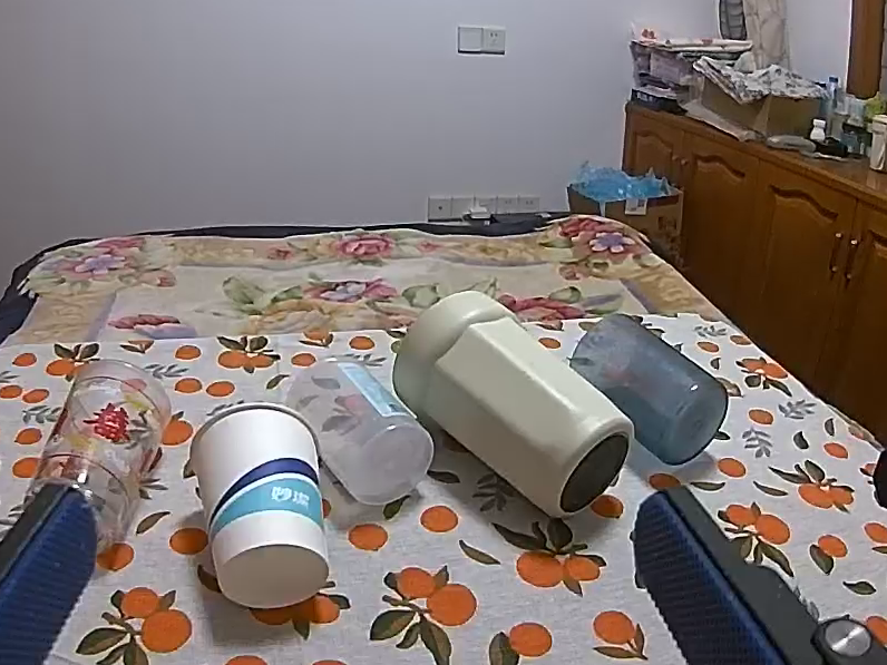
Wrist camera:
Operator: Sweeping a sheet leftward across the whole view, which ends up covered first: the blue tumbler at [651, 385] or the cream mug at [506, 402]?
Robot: the blue tumbler
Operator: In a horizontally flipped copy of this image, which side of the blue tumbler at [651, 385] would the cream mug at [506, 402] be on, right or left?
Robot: right
